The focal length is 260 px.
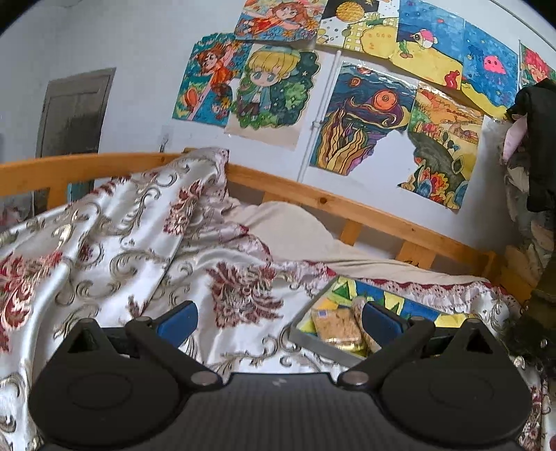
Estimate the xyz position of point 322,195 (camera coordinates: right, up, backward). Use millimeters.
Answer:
(121, 134, -734)

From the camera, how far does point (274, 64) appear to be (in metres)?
0.711

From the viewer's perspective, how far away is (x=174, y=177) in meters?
0.551

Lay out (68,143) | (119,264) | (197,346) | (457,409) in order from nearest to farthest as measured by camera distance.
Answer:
1. (457,409)
2. (197,346)
3. (119,264)
4. (68,143)

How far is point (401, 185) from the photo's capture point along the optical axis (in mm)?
726

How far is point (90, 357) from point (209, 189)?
59.7 centimetres

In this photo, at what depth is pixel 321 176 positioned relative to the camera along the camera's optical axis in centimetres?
78.1

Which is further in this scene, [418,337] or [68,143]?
[68,143]

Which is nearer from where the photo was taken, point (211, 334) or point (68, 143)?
point (211, 334)

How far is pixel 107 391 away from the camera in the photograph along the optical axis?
4.5 centimetres

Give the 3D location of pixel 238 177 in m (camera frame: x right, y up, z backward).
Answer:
(-0.132, 0.200, -0.780)

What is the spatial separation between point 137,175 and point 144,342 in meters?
0.573

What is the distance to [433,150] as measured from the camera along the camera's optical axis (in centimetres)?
66.8

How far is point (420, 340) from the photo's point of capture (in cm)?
7.5

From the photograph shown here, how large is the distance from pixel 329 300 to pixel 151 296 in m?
0.364

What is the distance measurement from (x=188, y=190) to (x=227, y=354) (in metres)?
0.367

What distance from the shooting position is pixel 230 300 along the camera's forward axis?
0.452m

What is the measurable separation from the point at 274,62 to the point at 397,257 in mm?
746

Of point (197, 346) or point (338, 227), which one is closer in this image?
point (197, 346)

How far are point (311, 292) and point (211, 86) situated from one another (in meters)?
0.769

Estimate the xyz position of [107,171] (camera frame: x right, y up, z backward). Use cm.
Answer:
(-38.2, 15.3, -45.9)

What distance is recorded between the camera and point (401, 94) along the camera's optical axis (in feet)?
2.119

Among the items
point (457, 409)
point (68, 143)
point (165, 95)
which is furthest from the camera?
point (68, 143)
